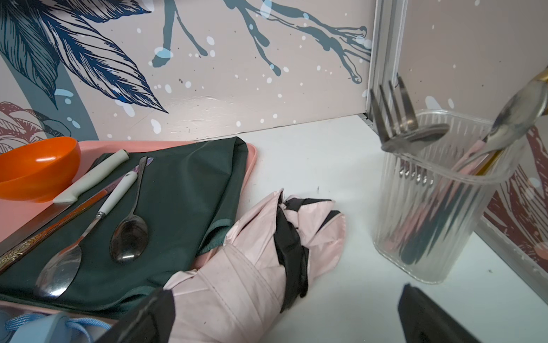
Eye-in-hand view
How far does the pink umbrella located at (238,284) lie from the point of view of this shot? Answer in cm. 16.8
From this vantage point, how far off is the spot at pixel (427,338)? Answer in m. 0.077
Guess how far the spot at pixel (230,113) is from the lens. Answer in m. 0.500
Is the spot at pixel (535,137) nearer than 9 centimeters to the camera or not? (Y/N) N
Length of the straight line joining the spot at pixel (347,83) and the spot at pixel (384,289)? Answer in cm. 40.5
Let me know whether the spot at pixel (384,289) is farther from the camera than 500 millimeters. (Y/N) N
